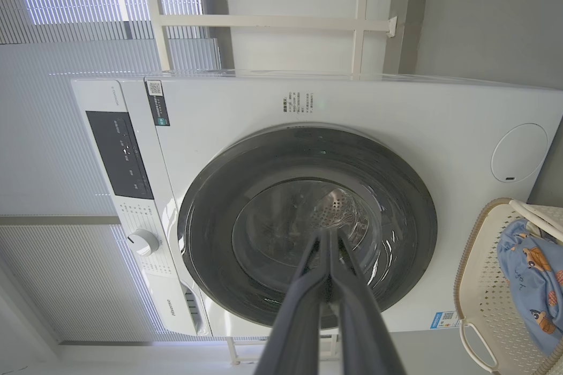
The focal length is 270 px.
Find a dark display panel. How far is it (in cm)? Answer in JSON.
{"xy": [119, 155], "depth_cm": 43.1}
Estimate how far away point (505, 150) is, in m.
0.450
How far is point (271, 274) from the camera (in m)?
0.583
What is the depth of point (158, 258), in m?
0.529
